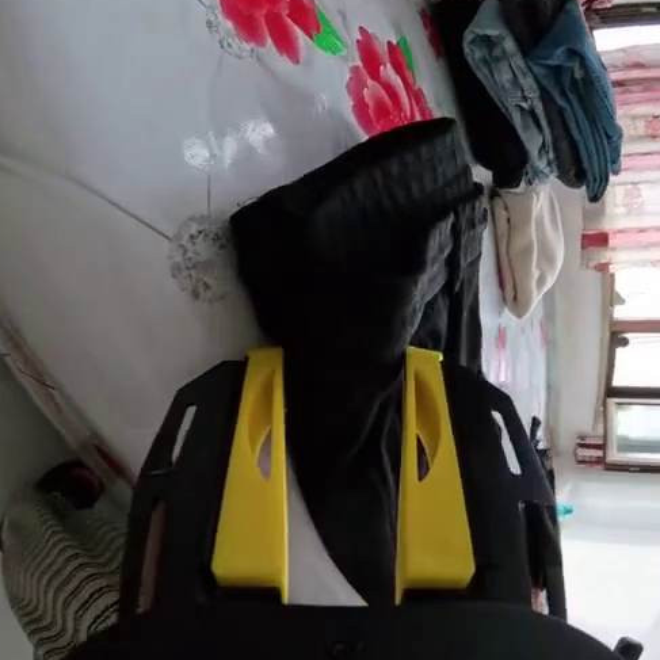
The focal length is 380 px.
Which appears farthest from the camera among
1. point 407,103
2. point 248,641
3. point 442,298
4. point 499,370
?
point 499,370

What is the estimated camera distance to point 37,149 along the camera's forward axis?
3.80 inches

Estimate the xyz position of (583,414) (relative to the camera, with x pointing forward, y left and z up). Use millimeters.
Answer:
(2214, -1737, -563)

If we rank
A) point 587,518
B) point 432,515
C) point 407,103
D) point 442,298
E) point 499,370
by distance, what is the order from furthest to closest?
point 587,518 > point 499,370 > point 407,103 > point 442,298 > point 432,515

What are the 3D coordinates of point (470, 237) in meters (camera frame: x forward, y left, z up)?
(0.244, -0.095, 0.064)

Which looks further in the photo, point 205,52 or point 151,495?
point 205,52

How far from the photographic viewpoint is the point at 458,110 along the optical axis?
50.2 cm

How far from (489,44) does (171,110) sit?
1.647 ft

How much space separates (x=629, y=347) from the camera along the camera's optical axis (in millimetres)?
2070

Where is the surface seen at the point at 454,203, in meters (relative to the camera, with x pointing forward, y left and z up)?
(0.213, -0.074, 0.076)

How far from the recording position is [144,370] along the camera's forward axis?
5.01 inches

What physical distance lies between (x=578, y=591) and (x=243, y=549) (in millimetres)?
2630

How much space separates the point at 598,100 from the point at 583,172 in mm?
135

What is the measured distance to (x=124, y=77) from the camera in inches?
4.36

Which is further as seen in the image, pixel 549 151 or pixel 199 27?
pixel 549 151

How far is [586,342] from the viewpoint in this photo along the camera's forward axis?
6.379 ft

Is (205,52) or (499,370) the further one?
(499,370)

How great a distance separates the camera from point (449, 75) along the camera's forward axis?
1.574 ft

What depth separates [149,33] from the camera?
11.5cm

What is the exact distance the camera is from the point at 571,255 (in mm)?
1721

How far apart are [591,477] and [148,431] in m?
3.044

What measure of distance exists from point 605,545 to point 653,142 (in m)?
2.319

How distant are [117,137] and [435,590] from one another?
15.8cm
